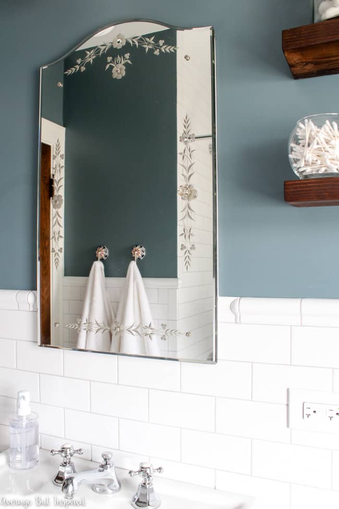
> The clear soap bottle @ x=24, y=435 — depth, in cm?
137.1 cm.
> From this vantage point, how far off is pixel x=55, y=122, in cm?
141.0 cm.
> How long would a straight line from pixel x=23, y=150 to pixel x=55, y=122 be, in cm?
10.3 cm.
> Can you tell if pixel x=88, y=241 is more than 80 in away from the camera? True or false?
False.
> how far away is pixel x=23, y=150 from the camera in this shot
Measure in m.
1.461 m.
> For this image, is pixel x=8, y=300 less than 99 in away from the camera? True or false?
True.
